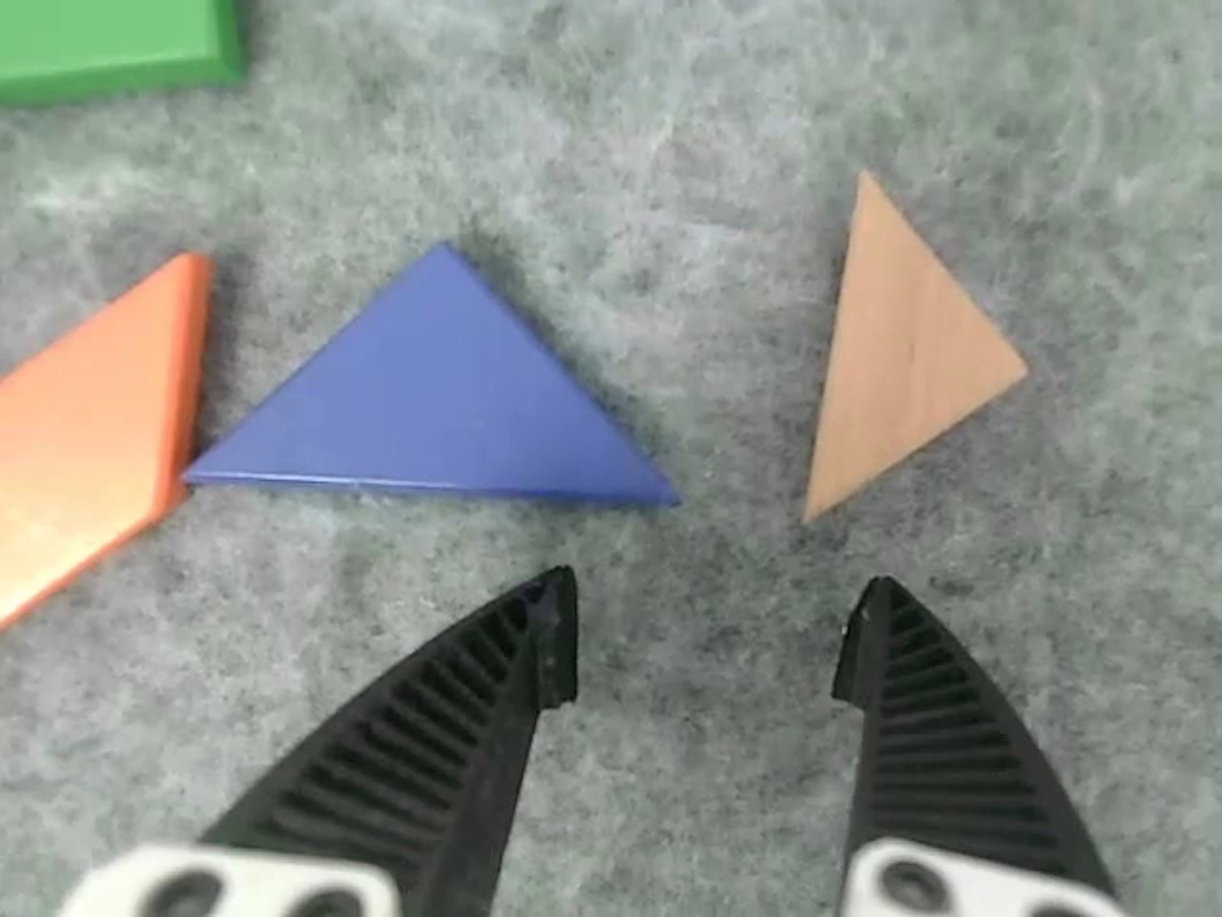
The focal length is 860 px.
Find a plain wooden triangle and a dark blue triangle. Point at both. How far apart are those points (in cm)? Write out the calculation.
Plain wooden triangle: at (902, 356), depth: about 11.5 cm
Dark blue triangle: at (432, 394), depth: about 11.6 cm
Difference in the image plane: about 6.3 cm
Depth difference = 11.6 - 11.5 = 0.1 cm
Straight-line distance = sqrt(difference in the image plane^2 + depth difference^2) = sqrt(6.3^2 + 0.1^2) = 6.3 cm
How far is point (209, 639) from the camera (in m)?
0.123
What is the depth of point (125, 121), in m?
0.118
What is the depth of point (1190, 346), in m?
0.125
